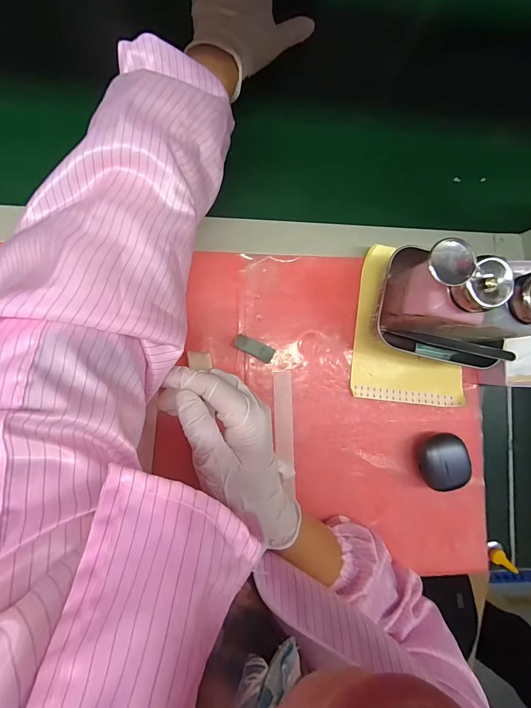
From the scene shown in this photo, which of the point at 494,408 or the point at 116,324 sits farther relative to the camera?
the point at 494,408

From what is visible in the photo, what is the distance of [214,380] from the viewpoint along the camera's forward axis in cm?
23.5

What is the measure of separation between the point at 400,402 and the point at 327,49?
2.281 ft

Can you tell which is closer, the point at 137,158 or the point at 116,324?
the point at 116,324

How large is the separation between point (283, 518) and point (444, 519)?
0.230 m

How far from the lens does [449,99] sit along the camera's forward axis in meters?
0.568

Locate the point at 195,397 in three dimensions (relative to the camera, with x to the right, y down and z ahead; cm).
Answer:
(-4.8, 2.9, 23.1)

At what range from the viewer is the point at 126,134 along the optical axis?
0.202 m

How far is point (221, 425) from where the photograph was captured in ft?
0.783

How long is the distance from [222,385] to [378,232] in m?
0.368

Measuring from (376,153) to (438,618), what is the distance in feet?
2.471

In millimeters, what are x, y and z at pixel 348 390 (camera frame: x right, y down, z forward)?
(88, 39, 369)

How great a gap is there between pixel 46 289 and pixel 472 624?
75.7 centimetres

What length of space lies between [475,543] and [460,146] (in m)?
0.604

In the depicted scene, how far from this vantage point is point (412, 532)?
0.383m

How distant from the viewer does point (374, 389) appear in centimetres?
37.1

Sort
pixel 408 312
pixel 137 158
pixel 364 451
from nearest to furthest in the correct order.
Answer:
1. pixel 137 158
2. pixel 408 312
3. pixel 364 451

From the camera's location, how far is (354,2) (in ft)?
1.936

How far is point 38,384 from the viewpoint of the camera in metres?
0.147

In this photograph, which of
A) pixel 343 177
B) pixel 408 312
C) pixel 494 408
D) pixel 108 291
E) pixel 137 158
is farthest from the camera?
pixel 343 177

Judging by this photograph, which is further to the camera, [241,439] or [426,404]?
[426,404]

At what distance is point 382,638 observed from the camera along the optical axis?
0.221 m

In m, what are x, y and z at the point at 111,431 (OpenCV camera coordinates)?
(-0.072, 0.036, 0.158)
